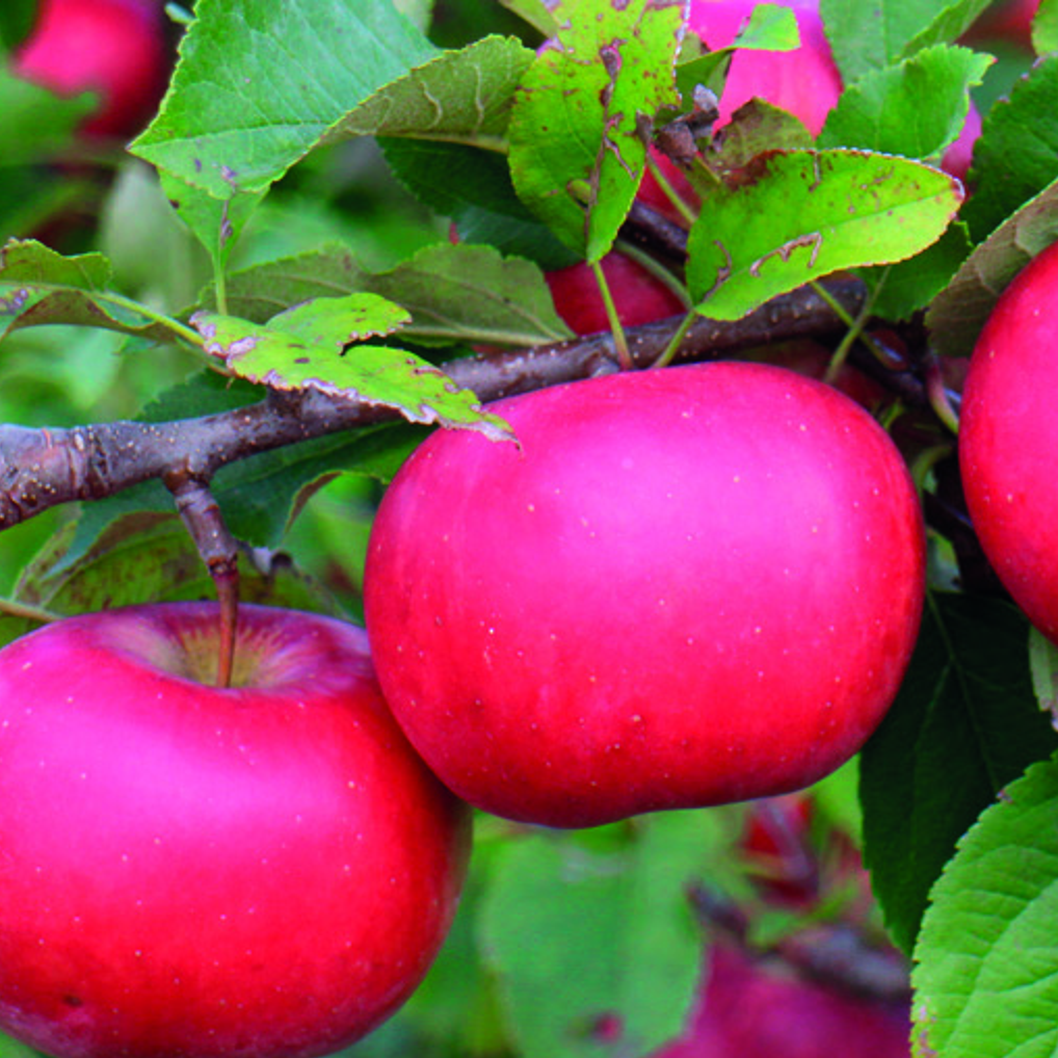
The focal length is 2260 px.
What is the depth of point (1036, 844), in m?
0.31
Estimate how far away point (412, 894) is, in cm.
30.8
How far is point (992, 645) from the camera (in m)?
0.34
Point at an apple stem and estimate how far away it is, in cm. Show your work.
Pixel: (215, 558)
Edge pixels: (192, 472), (229, 684)
Apparent size = √((229 − 192)² + (684 − 472)²) = 215 px
True size ≈ 2.9 cm
Depth = focal length × true size / apparent size = 2260 × 2.9 / 215 = 30.5 cm
